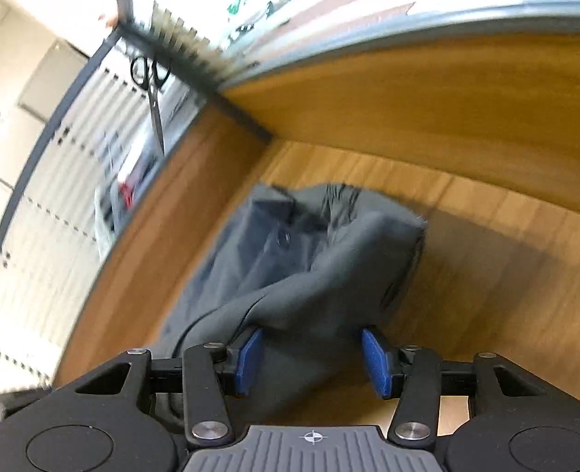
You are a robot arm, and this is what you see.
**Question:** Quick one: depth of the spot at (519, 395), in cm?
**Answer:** 6.3

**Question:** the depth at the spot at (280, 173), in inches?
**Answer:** 19.6

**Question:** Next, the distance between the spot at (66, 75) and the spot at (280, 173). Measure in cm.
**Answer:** 197.9

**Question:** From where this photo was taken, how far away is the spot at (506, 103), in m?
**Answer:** 0.137

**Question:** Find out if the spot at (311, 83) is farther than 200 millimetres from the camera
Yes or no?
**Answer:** Yes

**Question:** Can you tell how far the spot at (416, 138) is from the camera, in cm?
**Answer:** 24.8

